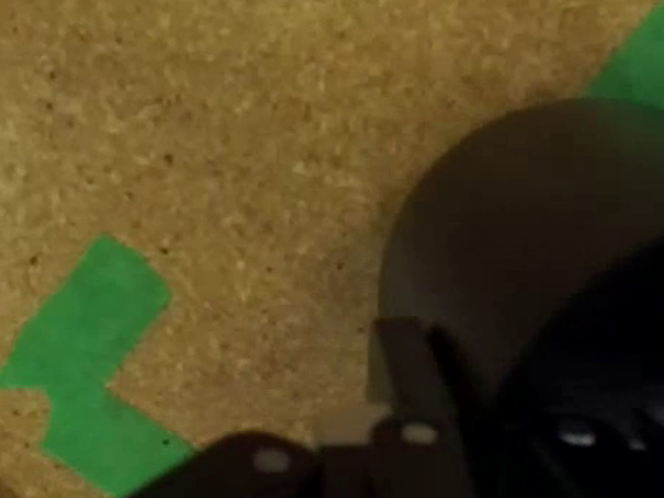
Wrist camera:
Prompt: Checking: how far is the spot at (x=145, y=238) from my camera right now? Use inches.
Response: 9.7 inches

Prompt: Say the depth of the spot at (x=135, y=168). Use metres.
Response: 0.242 metres

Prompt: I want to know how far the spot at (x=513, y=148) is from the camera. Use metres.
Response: 0.219 metres

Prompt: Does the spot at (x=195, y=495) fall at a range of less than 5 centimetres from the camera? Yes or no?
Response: No

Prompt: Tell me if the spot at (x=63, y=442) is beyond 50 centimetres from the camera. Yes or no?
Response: No

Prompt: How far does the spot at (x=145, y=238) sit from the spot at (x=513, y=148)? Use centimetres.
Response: 8.8 centimetres

